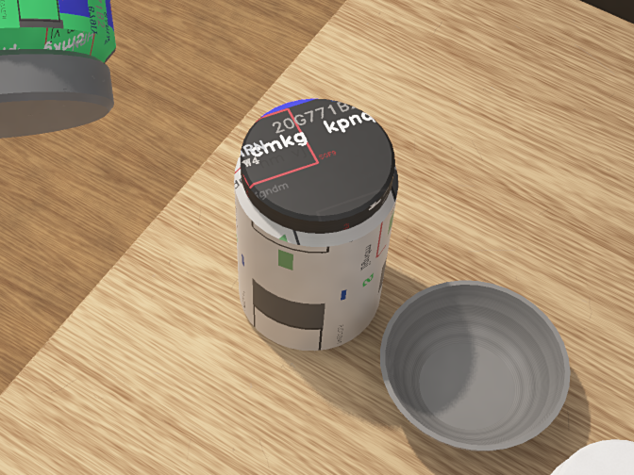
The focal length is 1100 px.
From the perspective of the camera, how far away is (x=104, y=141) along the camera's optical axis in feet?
6.26

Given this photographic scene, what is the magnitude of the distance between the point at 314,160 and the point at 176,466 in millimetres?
192

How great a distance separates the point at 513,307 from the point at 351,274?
0.12 m

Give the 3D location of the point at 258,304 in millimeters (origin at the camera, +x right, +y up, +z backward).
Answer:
(-34, -39, -635)

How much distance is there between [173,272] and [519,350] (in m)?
0.22

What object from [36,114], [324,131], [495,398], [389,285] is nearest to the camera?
[36,114]

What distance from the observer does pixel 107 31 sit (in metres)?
0.34

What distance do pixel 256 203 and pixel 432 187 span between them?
0.668 ft

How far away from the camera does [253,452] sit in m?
0.62

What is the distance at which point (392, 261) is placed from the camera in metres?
0.70

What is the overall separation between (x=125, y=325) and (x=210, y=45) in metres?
1.44

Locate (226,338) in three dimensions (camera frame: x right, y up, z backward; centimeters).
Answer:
(-5.4, -6.1, -66.4)

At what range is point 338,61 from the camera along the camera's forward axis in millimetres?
792

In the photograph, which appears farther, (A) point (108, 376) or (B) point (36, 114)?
(A) point (108, 376)

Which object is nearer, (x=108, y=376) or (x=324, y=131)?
(x=324, y=131)

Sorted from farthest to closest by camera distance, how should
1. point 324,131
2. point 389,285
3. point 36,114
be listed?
point 389,285, point 324,131, point 36,114

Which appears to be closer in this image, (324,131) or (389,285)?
(324,131)

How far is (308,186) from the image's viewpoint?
0.56 metres

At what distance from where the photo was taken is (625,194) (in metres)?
0.73

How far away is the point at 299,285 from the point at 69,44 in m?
0.29

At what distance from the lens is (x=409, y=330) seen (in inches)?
25.57

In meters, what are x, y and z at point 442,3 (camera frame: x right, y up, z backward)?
(0.094, 0.176, -0.829)

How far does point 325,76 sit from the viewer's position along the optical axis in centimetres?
78.4
